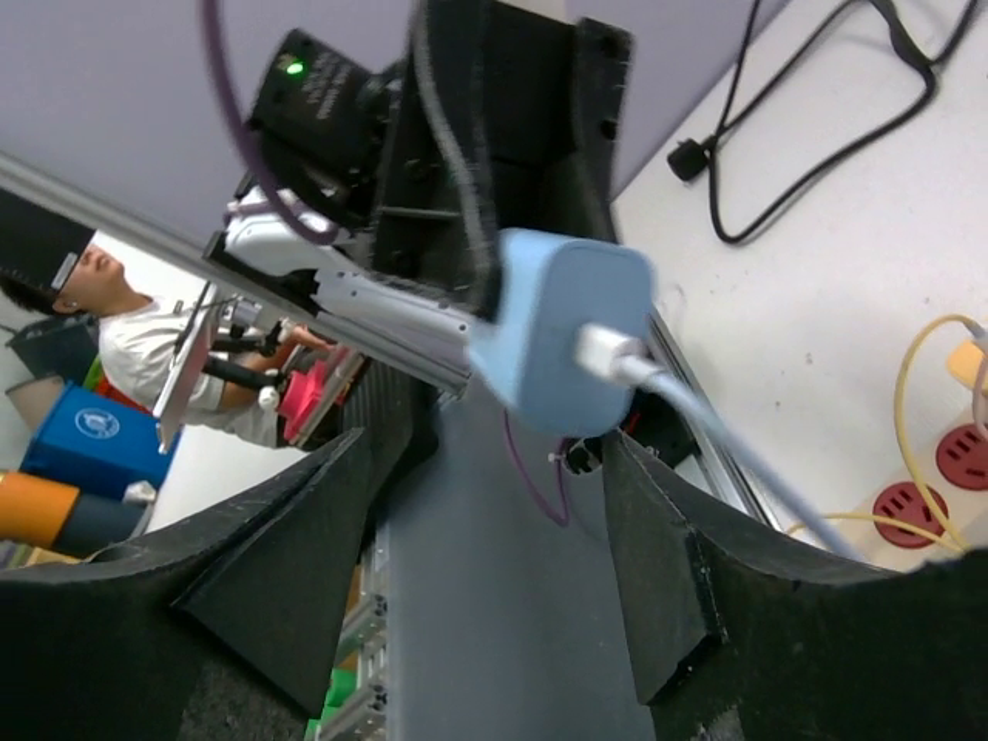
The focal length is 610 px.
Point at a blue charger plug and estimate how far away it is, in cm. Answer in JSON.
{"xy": [564, 284], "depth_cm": 12.6}
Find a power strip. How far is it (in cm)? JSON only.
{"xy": [954, 462], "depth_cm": 31.9}
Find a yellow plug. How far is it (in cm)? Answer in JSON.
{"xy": [965, 358], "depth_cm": 29.3}
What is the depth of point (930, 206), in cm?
42.5
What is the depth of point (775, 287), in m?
0.51
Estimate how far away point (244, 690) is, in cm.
7.9
